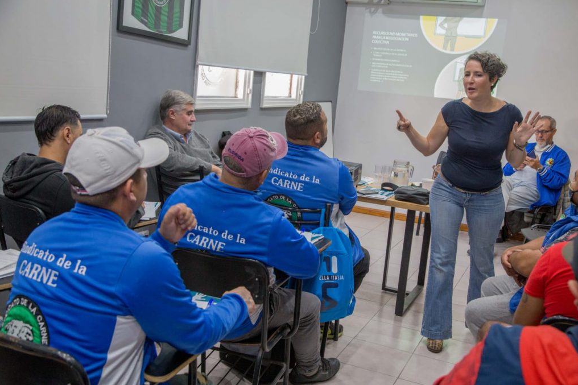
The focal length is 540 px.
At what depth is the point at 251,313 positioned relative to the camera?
5.29 feet

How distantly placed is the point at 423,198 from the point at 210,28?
2.12 meters

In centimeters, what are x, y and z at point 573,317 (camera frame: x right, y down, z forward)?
(75, 33, 143)

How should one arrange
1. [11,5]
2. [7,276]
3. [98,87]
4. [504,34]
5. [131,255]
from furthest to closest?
[504,34] → [98,87] → [11,5] → [7,276] → [131,255]

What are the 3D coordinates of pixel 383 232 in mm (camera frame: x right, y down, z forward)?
(1012, 428, 5800)

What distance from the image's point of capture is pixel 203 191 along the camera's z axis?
6.09 feet

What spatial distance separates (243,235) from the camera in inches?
70.9

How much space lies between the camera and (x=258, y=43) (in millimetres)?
4821

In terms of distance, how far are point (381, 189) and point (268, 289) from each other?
200 centimetres

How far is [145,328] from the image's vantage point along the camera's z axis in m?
1.22

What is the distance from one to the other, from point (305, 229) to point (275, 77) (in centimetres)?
335

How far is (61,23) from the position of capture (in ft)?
9.58

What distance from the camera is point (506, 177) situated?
5.59m

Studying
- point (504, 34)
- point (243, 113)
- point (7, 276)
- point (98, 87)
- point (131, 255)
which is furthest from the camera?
point (504, 34)

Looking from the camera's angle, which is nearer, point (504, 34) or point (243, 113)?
point (243, 113)

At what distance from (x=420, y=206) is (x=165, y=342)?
7.63 ft

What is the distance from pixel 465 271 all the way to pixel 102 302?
4.01 m

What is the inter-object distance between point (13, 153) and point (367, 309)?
232cm

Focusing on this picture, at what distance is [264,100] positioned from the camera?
5.24m

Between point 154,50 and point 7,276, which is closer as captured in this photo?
point 7,276

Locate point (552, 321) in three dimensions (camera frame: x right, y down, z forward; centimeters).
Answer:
(71, 35, 145)

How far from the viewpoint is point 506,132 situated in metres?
2.81
